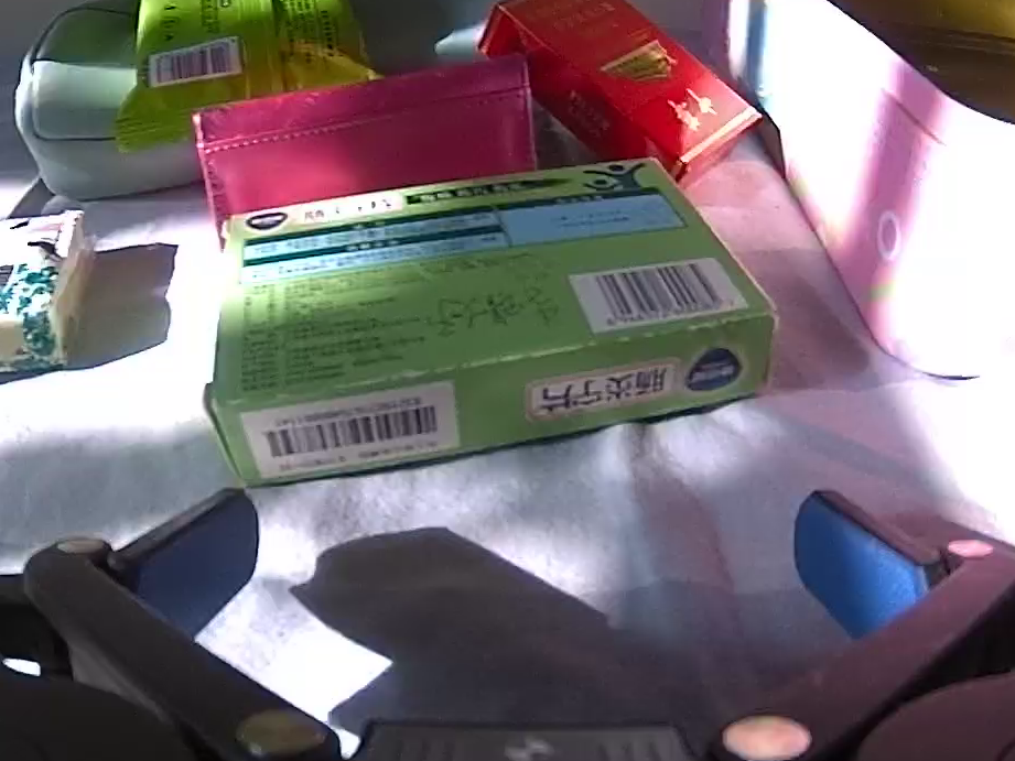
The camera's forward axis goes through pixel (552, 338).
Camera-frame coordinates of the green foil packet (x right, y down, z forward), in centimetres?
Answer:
-9.8, -9.7, 25.6
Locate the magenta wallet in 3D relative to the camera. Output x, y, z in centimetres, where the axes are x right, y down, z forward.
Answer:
-4.5, -5.0, 22.7
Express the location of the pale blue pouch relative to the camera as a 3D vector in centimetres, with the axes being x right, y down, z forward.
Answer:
-15.9, -7.2, 25.8
